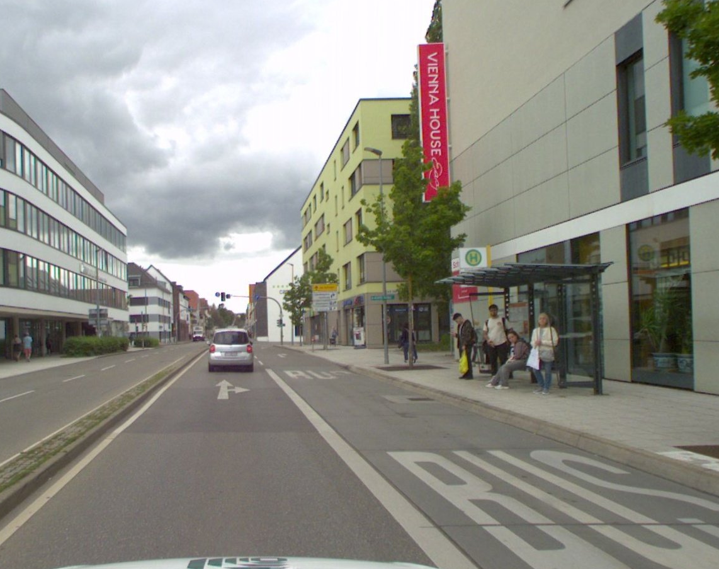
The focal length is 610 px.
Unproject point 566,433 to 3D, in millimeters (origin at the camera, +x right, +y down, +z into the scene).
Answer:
(2597, 1961, 8697)

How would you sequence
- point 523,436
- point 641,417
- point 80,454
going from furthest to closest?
point 641,417 → point 523,436 → point 80,454

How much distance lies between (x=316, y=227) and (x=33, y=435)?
56202 millimetres

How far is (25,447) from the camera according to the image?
7182 millimetres

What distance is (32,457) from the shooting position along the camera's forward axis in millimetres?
6113

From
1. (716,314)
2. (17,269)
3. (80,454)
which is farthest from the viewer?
(17,269)

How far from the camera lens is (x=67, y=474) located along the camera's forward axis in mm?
5853

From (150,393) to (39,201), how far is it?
3342cm

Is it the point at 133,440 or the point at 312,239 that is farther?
the point at 312,239

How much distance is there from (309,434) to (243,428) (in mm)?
1056

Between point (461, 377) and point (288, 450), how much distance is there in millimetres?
9392

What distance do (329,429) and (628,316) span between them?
8.26 meters

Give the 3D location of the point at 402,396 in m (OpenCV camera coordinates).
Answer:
(0.83, 2.49, 14.08)

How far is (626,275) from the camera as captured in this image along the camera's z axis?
48.3ft

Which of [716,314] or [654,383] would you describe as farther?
[654,383]

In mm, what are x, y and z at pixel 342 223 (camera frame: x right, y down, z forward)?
(-1725, -4522, 47565)

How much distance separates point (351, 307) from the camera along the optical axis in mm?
45391

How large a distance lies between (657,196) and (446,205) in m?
7.33

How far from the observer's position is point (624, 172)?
1483 cm

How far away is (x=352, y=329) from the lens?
4538cm

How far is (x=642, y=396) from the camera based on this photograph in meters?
11.9

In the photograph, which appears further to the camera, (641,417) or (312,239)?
(312,239)

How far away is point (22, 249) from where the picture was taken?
3660cm
